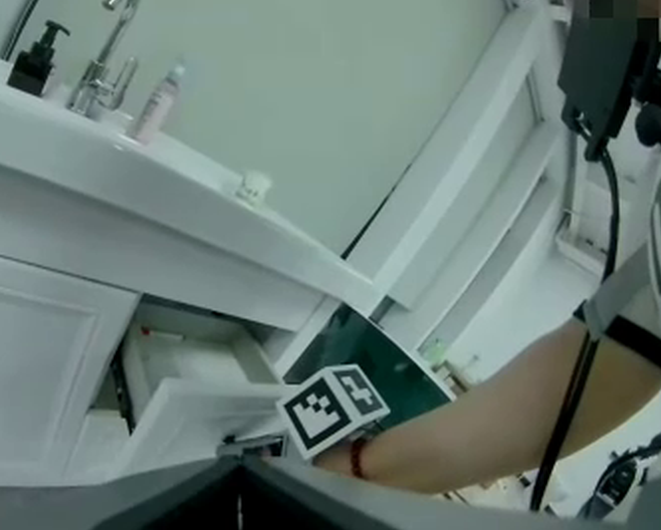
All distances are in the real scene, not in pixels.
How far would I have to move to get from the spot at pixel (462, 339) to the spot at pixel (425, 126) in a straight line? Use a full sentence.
The actual distance between the spot at pixel (462, 339) and the spot at pixel (425, 126) is close to 2.108 m.
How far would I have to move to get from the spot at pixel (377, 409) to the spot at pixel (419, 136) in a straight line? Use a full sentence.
The actual distance between the spot at pixel (377, 409) and the spot at pixel (419, 136) is close to 1.457 m.
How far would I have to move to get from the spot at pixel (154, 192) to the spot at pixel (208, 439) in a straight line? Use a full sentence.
The actual distance between the spot at pixel (154, 192) and the spot at pixel (208, 439) is close to 0.293 m.
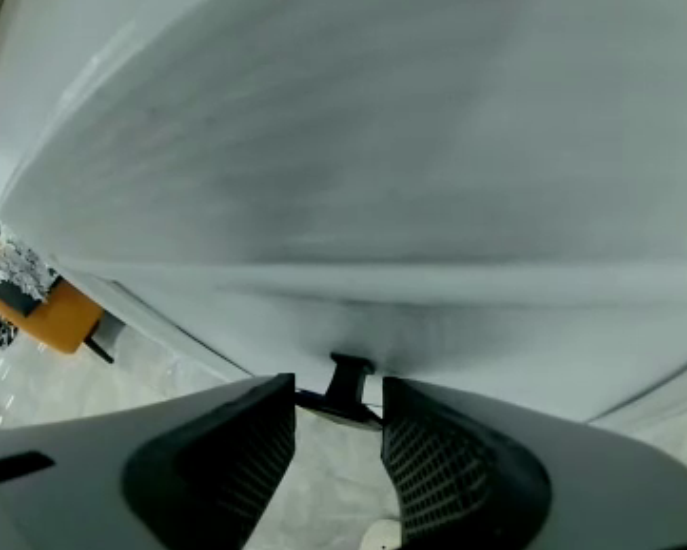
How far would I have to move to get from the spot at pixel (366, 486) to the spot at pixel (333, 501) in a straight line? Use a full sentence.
The actual distance between the spot at pixel (366, 486) and the spot at pixel (333, 501) is close to 0.068 m.
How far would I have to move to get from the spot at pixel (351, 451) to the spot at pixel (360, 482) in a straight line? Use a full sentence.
The actual distance between the spot at pixel (351, 451) and the spot at pixel (360, 482) is close to 0.059 m.
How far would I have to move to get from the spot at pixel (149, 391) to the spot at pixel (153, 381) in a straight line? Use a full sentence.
The actual distance between the spot at pixel (149, 391) and the spot at pixel (153, 381) is close to 0.033 m.
